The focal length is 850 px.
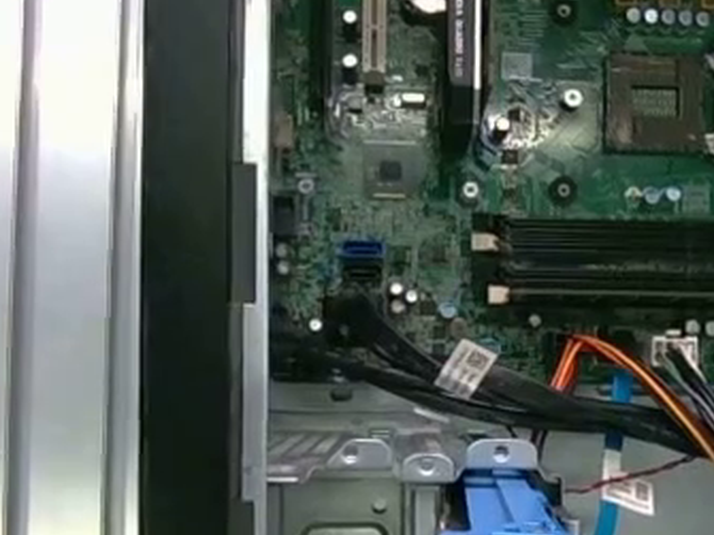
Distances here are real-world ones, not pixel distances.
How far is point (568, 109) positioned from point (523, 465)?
19.9 cm

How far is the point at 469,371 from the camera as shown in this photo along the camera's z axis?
0.27 metres

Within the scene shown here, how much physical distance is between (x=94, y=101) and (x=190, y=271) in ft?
0.71

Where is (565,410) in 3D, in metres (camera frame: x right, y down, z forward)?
(0.070, 0.048, 0.276)

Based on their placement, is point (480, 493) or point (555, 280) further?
point (555, 280)

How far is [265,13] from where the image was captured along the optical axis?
0.20 meters

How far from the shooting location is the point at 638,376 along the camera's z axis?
0.964 ft

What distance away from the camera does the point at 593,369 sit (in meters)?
0.31

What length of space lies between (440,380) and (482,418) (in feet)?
0.07

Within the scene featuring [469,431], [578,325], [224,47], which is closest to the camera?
[224,47]

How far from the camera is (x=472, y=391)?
0.27m

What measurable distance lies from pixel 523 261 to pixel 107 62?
197mm

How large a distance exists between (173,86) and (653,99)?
22.8 cm

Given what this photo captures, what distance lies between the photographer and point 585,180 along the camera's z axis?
34.9 centimetres

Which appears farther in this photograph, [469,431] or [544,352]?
[544,352]

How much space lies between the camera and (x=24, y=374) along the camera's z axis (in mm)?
370

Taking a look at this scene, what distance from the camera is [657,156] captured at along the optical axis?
0.35 m

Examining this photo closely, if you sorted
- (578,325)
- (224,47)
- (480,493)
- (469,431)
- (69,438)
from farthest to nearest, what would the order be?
1. (69,438)
2. (578,325)
3. (469,431)
4. (224,47)
5. (480,493)

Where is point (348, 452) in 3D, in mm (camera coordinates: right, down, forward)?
(-2, 45, 201)

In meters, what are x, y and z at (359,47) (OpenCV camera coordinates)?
(0.002, -0.087, 0.354)

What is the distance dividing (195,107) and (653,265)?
0.21 metres

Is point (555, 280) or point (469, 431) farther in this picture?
point (555, 280)

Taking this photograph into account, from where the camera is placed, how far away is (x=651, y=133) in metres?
0.35
